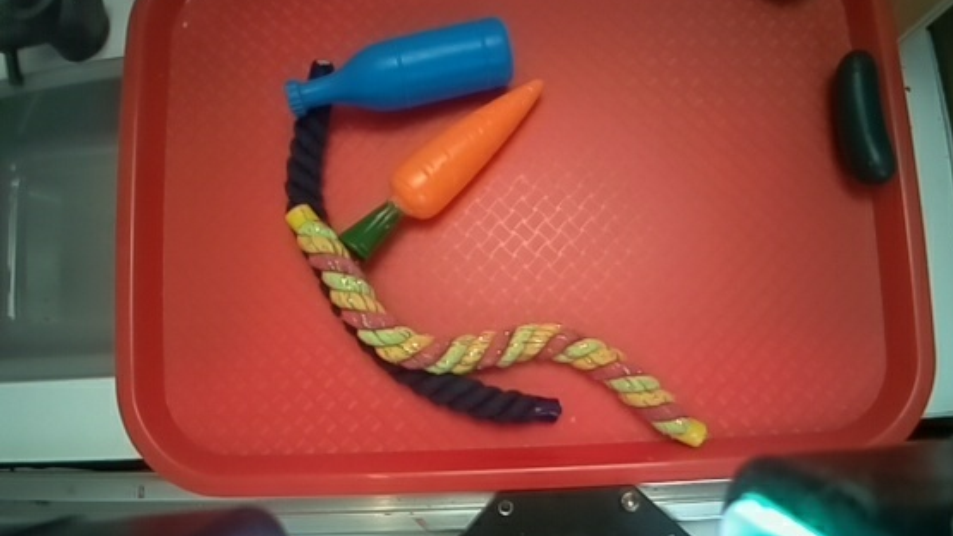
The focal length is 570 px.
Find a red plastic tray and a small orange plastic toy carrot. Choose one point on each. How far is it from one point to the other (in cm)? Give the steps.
Red plastic tray: pixel (722, 351), depth ≈ 28.2 cm
Small orange plastic toy carrot: pixel (459, 157), depth ≈ 26.8 cm
Offset across the image ≈ 15.9 cm
Depth offset = 28.2 − 26.8 = 1.4 cm
Straight-line distance = √(offset across the image² + depth offset²) = √(15.9² + 1.4²) = 16.0 cm
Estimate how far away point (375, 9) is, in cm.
28.9
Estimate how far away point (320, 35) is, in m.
0.288
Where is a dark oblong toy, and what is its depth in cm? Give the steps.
Position in the image: (862, 117)
Edges: (847, 55), (872, 185)
Span in the image = √((872 − 847)² + (185 − 55)²) = 132 px
Actual span ≈ 6.8 cm
Distance = focal length × actual span ÷ span in the image = 570 × 6.8 ÷ 132 = 29.4 cm
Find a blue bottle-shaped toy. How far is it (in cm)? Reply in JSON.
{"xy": [412, 66], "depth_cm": 26.2}
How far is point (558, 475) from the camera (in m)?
0.262
